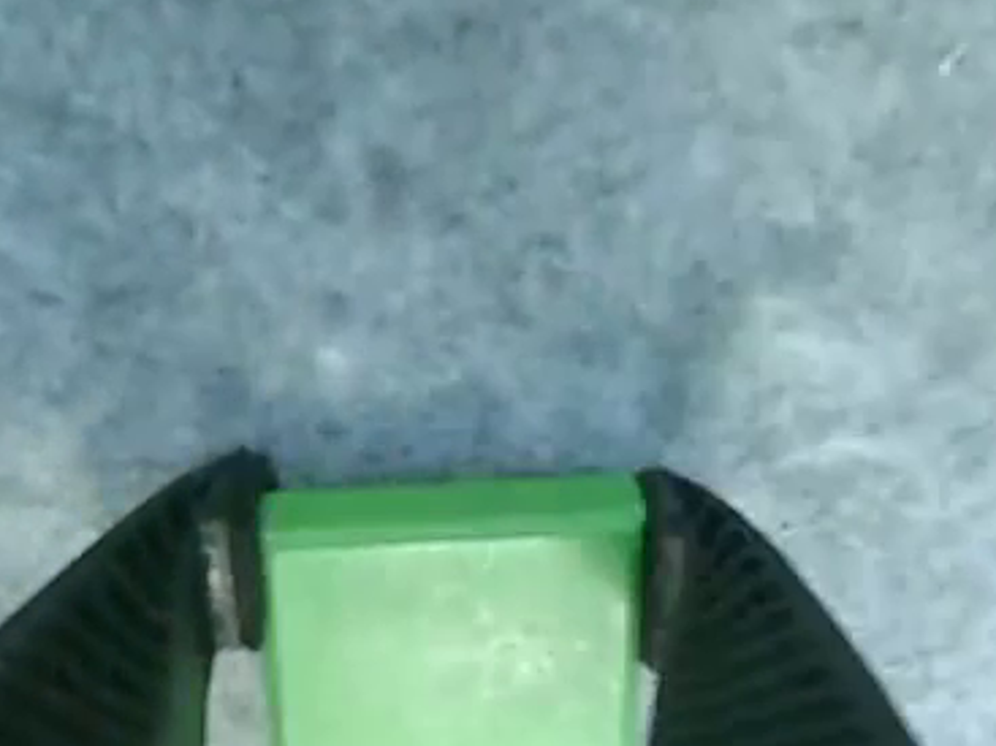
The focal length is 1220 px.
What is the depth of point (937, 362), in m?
0.115
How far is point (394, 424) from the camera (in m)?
0.117
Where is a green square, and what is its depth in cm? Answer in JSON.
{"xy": [454, 622], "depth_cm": 10.9}
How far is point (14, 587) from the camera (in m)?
0.124
